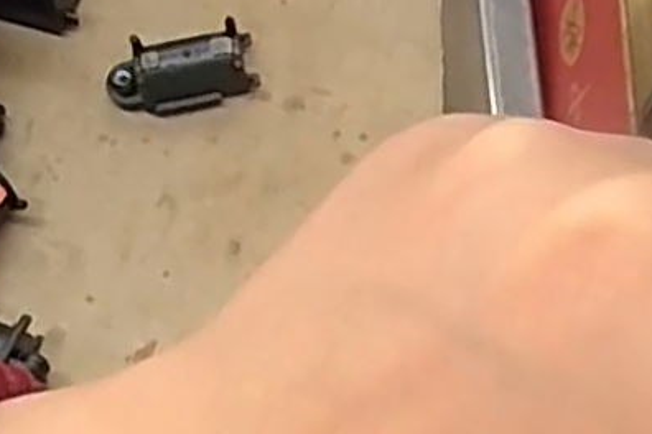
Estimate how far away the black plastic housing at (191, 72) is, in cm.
25.5
